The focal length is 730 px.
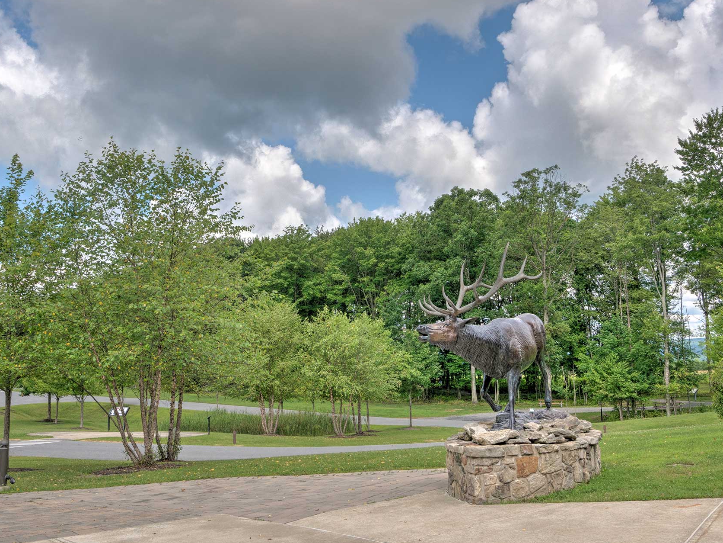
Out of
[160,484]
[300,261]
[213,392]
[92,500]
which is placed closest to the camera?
[92,500]

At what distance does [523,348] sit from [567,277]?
149ft

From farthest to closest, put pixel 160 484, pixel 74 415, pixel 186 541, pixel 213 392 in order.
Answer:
pixel 74 415
pixel 213 392
pixel 160 484
pixel 186 541

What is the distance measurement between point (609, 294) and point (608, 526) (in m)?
53.2

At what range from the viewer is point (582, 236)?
5171 cm

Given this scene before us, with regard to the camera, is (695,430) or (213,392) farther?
(213,392)

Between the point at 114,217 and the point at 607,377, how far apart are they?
28290 millimetres

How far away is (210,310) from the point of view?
17.1 m

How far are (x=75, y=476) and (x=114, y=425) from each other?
76.9 feet

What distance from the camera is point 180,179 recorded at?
56.5 ft

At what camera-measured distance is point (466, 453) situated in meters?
9.42

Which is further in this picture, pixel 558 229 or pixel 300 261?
pixel 300 261

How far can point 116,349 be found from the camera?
1594 centimetres

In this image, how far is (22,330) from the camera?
1811cm

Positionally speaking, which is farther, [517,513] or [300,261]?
[300,261]

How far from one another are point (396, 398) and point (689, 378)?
58.2ft

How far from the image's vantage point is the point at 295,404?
5422 centimetres

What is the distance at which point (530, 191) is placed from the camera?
52.1 metres

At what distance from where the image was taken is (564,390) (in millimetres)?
54846

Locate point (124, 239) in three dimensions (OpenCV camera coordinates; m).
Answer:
(-5.49, -0.73, 16.59)

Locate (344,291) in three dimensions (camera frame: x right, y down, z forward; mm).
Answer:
(-1686, 1783, 66957)

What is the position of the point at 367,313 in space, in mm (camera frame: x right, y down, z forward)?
(357, 3664, 63956)

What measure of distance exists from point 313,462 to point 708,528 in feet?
33.1
